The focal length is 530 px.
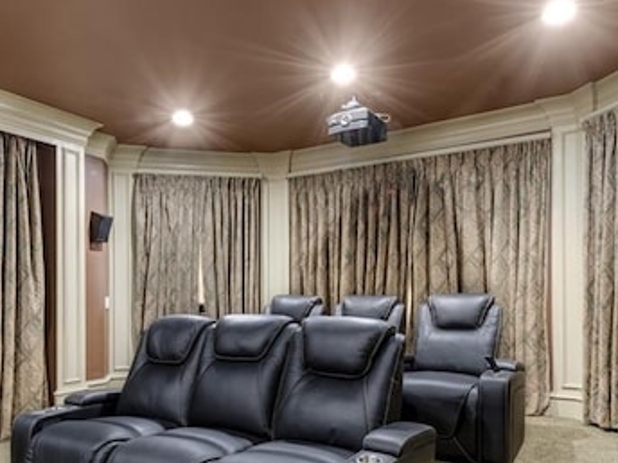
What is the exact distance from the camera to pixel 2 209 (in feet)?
12.9

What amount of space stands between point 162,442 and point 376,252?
11.0 feet

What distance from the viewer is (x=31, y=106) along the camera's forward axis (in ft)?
13.6

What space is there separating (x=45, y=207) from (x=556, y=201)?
165 inches

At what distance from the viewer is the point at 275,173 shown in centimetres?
597

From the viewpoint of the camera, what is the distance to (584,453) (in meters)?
3.17

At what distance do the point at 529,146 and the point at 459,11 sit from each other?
202 cm

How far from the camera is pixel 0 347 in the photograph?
12.4 ft

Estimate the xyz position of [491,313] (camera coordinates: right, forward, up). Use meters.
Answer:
(1.32, 3.79, -0.60)

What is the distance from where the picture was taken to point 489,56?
3444 millimetres

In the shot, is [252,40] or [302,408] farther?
[252,40]

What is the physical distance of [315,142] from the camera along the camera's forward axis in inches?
216

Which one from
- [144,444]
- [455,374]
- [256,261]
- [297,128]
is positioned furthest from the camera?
[256,261]

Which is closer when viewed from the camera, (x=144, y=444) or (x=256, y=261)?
(x=144, y=444)

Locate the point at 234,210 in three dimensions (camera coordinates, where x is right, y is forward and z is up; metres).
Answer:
(-0.84, 5.92, 0.21)

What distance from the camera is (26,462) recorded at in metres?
2.35

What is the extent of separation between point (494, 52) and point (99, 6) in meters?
2.30

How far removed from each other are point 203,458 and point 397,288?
10.6 ft

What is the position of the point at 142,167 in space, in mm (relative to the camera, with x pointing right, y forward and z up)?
(-1764, 5632, 656)

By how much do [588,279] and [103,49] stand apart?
3735 millimetres

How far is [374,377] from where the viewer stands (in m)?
2.30

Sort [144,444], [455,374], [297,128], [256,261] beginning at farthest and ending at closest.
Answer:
[256,261], [297,128], [455,374], [144,444]

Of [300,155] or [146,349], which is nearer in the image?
[146,349]
